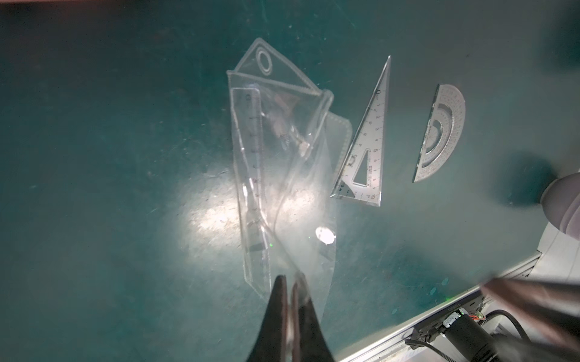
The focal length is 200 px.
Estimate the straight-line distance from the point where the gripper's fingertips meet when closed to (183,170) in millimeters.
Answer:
99

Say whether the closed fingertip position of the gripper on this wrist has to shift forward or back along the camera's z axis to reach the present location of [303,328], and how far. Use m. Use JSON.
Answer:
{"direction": "back", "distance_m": 0.030}

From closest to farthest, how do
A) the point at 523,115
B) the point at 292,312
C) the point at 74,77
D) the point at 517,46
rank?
the point at 292,312
the point at 74,77
the point at 517,46
the point at 523,115

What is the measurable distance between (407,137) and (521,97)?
17.0cm

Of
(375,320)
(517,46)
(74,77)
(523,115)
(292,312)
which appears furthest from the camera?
(375,320)

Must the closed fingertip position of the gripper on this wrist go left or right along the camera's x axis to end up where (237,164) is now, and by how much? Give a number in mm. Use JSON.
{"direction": "left", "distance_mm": 37}

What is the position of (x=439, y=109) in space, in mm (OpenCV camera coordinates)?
(149, -61, 199)

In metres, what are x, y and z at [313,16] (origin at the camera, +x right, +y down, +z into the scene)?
(0.017, -0.096, 0.130)

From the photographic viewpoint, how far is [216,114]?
0.13 metres

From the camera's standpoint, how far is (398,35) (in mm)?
155

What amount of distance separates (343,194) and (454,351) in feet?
1.51

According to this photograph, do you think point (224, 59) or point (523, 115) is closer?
point (224, 59)

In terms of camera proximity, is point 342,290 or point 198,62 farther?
point 342,290

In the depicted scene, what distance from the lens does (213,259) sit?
0.17m

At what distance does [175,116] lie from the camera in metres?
0.12

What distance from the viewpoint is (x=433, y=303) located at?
380 mm

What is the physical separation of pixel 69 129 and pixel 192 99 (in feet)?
0.21

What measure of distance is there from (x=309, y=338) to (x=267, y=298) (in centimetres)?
17.3

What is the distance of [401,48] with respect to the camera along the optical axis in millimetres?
160

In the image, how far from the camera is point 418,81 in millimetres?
178

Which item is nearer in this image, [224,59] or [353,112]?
[224,59]

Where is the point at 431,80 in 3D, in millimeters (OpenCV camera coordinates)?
(129, -80, 182)

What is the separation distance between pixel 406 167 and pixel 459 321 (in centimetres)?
40.6

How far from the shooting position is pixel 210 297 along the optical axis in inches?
7.46

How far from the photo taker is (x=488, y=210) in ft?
1.03

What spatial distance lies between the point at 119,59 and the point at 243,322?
0.24 m

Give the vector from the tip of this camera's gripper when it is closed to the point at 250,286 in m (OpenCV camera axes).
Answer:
(-0.036, 0.052, 0.106)
